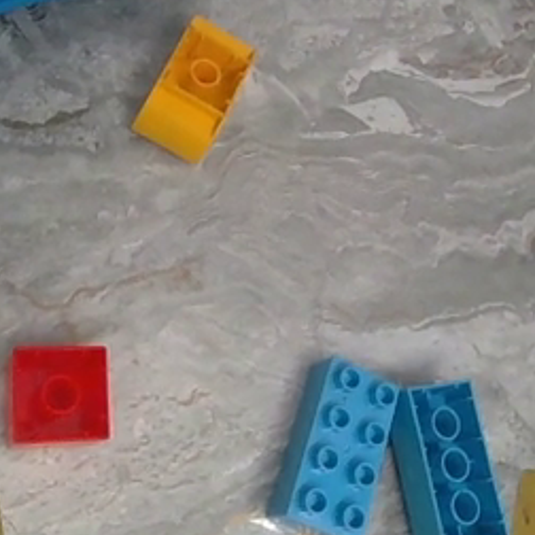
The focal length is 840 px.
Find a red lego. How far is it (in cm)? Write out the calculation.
Position in the image: (60, 393)
Opposite edges: (6, 396), (108, 392)
Size in the image = √((108 - 6)² + (396 - 392)²) = 102 px
Actual size ≈ 3.3 cm
Distance from the camera = focal length × actual size / size in the image = 840 × 3.3 / 102 = 27.2 cm
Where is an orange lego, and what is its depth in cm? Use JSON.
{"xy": [196, 88], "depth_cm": 34.4}
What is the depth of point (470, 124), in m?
0.423
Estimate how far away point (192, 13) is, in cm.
38.2
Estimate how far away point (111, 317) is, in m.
0.316
